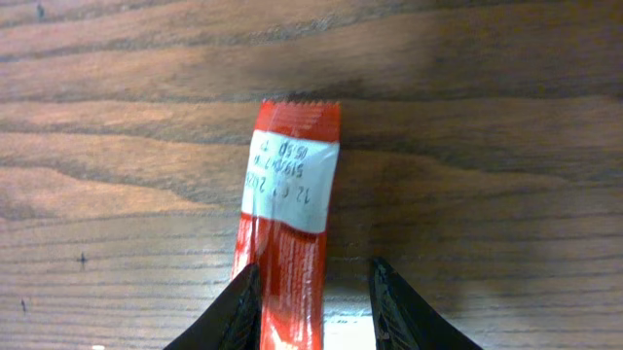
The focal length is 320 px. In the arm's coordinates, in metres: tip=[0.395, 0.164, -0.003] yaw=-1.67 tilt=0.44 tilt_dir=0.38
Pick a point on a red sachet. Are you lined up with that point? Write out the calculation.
Red sachet: at (295, 142)
Where the gripper would land: (307, 289)
Error right in the picture ≈ -0.002 m
Error up in the picture ≈ 0.043 m
Picture right, in the arm's axes = (cos(yaw), sin(yaw)) = (cos(-1.67), sin(-1.67)) = (-0.099, -0.995)
Picture up, in the arm's axes = (-sin(yaw), cos(yaw)) = (0.995, -0.099)
Move = error right × picture right + error up × picture up = -0.002 × (-0.099, -0.995) + 0.043 × (0.995, -0.099) = (0.043, -0.002) m
Target = tip + move = (0.395, 0.164) + (0.043, -0.002) = (0.438, 0.162) m
Length of the move = √(0.043² + (-0.002)²) = 0.043 m
Lined up (within 0.02 m)? 0.043 ≥ 0.02, so no
